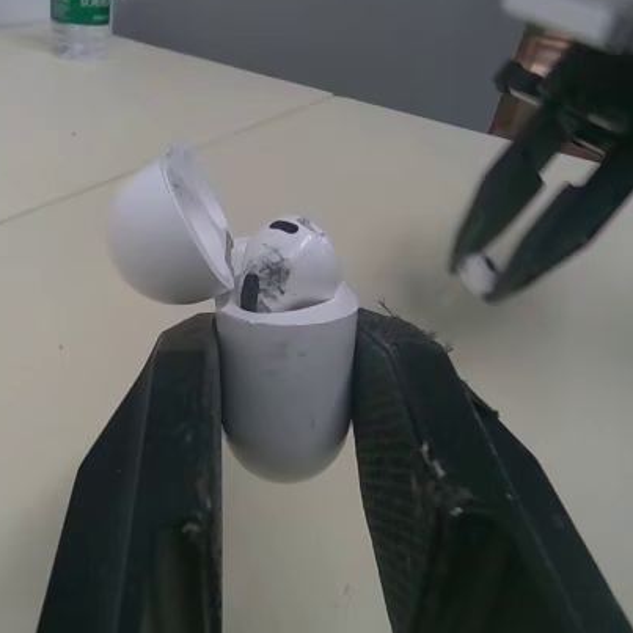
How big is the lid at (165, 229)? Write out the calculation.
Real size ≈ 2.0 cm
Edge pixels: (137, 173), (201, 301)
Size in the image = √((201 - 137)² + (301 - 173)²) = 143 px
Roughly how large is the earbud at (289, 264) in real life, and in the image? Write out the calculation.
Real size ≈ 1.2 cm
Edge pixels: (242, 264), (338, 264)
Size in the image = 338 - 242 = 96 px
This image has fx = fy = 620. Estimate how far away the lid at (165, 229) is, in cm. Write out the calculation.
Depth = focal length · real size / size in the image = 620 · 2.0 / 143 = 8.7 cm
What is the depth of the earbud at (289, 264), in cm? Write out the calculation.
Depth = focal length · real size / size in the image = 620 · 1.2 / 96 = 7.8 cm
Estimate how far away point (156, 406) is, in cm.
7.0
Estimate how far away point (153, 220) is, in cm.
8.1
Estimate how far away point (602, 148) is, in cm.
21.4
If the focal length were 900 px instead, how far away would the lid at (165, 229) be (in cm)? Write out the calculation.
Depth = focal length · real size / size in the image = 900 · 2.0 / 143 = 12.6 cm
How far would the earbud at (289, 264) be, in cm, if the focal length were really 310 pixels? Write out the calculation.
Depth = focal length · real size / size in the image = 310 · 1.2 / 96 = 3.9 cm
